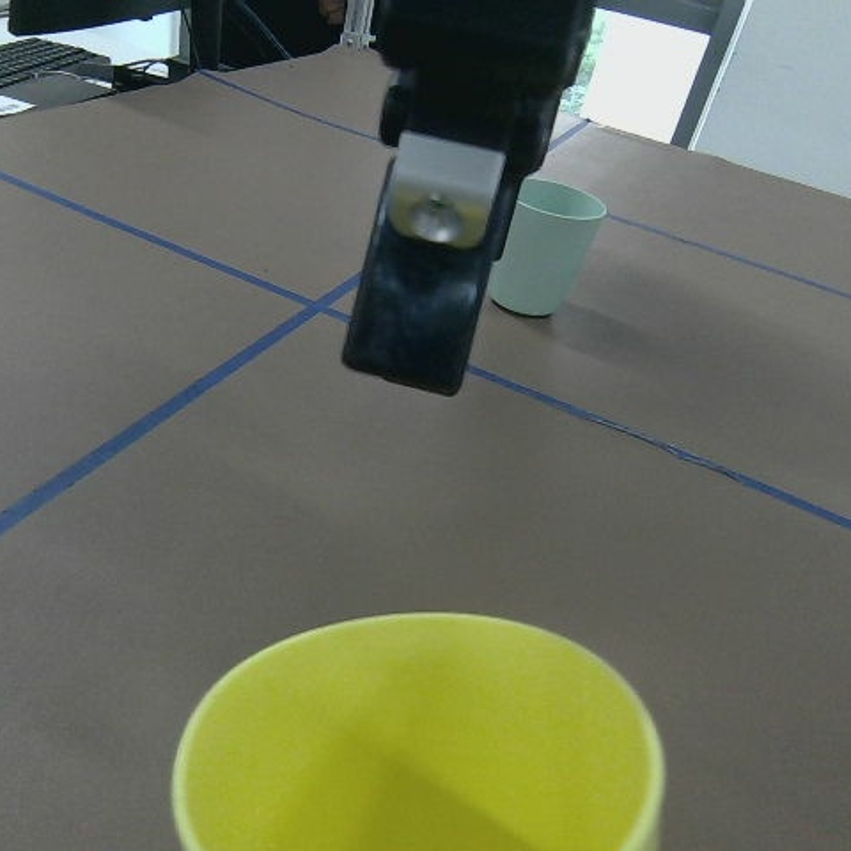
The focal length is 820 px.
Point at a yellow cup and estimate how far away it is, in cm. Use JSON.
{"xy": [396, 731], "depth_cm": 16.3}
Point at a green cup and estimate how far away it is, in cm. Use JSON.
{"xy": [557, 220], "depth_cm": 56.5}
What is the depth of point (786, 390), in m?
0.599
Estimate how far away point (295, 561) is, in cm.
37.3
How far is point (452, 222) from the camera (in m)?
0.135
